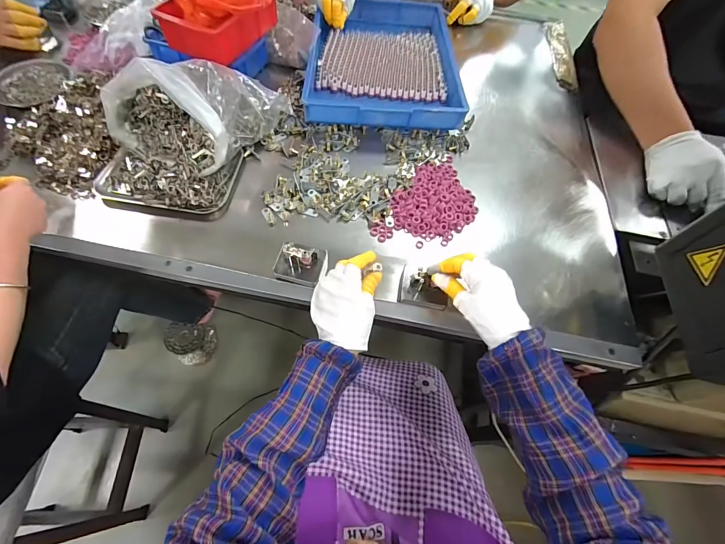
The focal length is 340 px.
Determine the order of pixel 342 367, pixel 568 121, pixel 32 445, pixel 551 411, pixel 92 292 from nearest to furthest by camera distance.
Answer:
pixel 551 411 → pixel 342 367 → pixel 32 445 → pixel 92 292 → pixel 568 121

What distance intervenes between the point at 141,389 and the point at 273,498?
3.738 ft

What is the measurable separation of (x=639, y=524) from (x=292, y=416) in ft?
1.049

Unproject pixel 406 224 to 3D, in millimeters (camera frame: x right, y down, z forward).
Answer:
(67, -73, 527)

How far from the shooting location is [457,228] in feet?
1.750

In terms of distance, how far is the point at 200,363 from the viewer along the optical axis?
45.55 inches

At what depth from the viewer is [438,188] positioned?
544 millimetres

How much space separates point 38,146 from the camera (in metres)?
0.536

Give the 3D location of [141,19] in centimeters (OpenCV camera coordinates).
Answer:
(-43.4, -49.6, 65.6)

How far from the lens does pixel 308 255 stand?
45.4cm

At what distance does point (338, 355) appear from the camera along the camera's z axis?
0.396 metres

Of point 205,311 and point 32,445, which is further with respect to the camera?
point 205,311

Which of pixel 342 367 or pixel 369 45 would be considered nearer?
pixel 342 367

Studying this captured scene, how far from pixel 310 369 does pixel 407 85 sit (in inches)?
22.84

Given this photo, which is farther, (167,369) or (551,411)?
(167,369)

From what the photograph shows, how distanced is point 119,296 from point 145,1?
599 mm

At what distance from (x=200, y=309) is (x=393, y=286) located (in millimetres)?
667

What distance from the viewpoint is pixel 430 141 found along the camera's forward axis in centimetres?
62.2

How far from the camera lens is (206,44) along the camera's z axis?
0.563 meters

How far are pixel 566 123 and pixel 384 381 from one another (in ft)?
2.030

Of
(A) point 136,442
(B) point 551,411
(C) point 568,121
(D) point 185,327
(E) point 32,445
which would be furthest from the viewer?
(D) point 185,327

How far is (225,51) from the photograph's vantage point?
57.9 cm

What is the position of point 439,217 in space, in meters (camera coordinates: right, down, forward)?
(0.117, -0.084, 0.527)
